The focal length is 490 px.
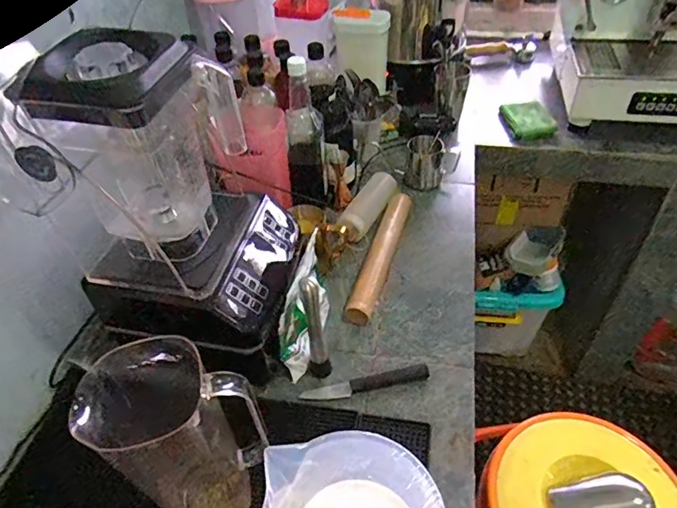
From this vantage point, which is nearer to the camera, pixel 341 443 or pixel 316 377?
pixel 341 443

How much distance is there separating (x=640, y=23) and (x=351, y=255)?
863 mm

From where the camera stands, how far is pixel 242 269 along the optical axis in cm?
63.9

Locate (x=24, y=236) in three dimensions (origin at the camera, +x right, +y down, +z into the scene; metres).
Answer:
(-0.412, -0.023, 0.640)

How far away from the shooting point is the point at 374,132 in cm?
105.5

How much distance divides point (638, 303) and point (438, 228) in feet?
3.307

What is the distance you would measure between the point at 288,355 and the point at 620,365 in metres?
1.474

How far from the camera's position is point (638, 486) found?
2.348 ft

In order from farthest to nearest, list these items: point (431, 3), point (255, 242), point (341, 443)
point (431, 3) > point (255, 242) > point (341, 443)

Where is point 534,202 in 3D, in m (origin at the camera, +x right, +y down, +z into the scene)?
(0.542, -0.143, 1.347)

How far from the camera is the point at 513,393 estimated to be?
1803 millimetres

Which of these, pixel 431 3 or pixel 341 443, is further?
pixel 431 3

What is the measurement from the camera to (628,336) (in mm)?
1648

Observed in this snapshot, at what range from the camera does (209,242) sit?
0.665m

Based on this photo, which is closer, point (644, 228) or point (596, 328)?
point (644, 228)

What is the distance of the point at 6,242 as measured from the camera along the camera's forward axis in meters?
0.619

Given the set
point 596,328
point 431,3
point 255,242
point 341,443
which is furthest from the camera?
point 596,328

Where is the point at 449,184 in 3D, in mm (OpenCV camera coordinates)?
(236, -147, 1039)

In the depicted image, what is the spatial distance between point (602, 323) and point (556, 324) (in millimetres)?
146

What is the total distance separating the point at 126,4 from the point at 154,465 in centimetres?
73.2

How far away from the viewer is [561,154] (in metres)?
1.146

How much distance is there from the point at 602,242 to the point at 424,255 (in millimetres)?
780

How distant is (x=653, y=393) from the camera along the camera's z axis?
66.91 inches
